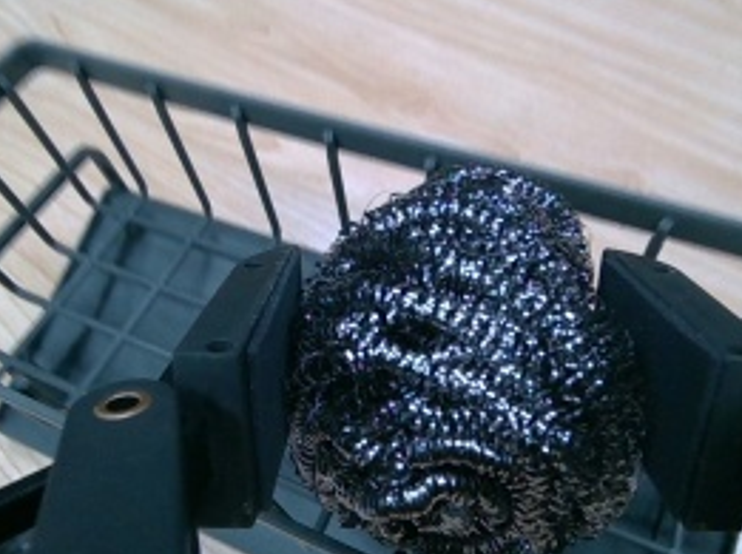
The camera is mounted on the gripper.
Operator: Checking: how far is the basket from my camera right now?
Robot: 28.0 centimeters, roughly.
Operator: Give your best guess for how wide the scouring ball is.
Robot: 4.9 centimeters
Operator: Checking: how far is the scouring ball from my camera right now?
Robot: It's about 7.7 centimeters away.
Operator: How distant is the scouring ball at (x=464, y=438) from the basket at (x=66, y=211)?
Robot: That's roughly 26.3 centimeters.
